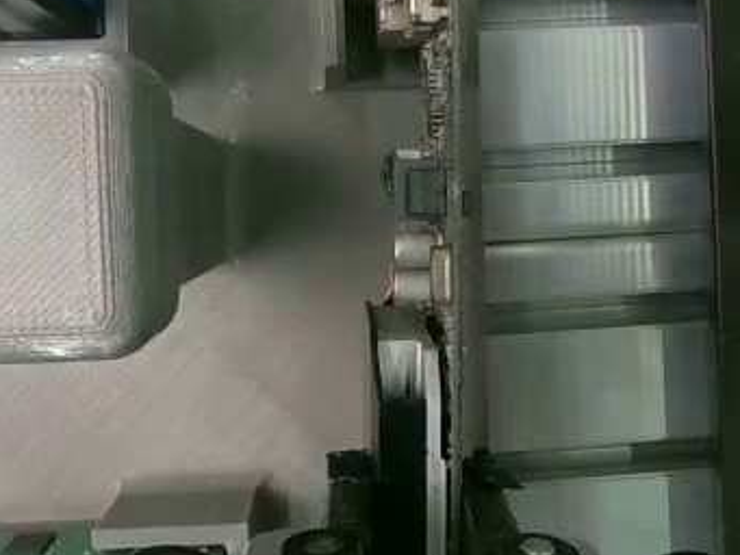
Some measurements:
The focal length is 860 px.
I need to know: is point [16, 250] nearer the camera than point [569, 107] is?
yes
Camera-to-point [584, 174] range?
22.5 centimeters
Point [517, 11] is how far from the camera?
22.0 centimeters
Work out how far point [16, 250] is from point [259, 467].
15.6 centimeters
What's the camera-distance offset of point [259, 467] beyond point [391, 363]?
8.1 centimeters
